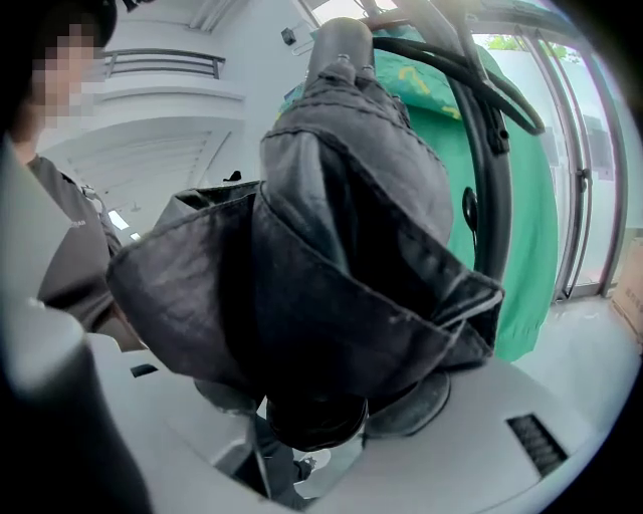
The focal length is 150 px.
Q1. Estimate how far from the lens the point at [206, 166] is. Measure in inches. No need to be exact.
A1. Close to 76 inches.

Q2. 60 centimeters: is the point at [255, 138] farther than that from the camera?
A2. Yes.

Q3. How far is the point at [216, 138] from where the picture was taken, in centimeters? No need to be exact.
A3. Close to 155 centimeters.

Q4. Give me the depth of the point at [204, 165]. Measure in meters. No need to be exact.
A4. It's 1.94 meters away.

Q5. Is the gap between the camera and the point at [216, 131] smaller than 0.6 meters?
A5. No.

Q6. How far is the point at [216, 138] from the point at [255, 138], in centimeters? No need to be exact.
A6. Straight line: 85 centimeters.

